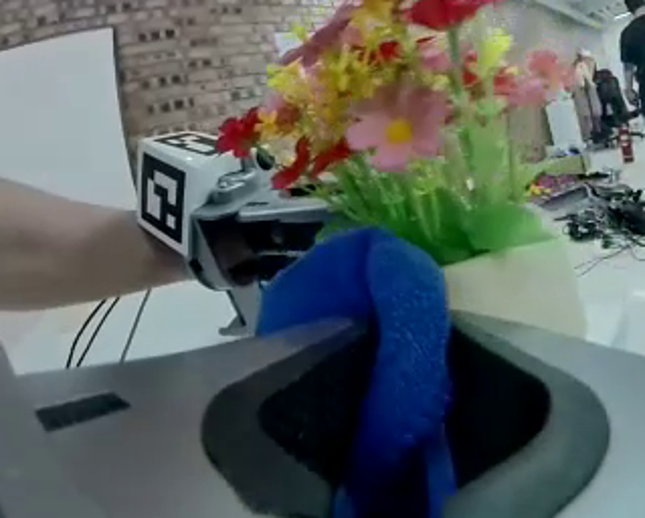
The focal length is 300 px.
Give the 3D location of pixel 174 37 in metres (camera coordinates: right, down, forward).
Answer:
(-0.809, -1.009, 1.252)

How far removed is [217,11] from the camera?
1.294 m

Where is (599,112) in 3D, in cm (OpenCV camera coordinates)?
(400.2, -192.2, 286.9)

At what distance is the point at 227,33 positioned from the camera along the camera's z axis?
134.7 centimetres

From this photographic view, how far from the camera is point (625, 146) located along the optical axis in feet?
7.346

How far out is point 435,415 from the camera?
8.5cm

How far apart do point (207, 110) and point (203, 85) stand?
12.6 centimetres

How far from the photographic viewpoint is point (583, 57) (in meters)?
2.576

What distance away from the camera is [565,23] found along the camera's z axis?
2.914 m

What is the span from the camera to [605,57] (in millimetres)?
3004

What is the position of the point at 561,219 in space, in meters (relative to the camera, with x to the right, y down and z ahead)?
(1.735, -0.191, 1.807)

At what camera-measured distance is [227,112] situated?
1438mm

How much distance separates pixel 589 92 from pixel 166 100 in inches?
198.12

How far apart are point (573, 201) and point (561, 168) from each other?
943 millimetres

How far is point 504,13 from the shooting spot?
2.241 metres

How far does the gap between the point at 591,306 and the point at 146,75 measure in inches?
89.88

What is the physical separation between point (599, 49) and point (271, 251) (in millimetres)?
6584
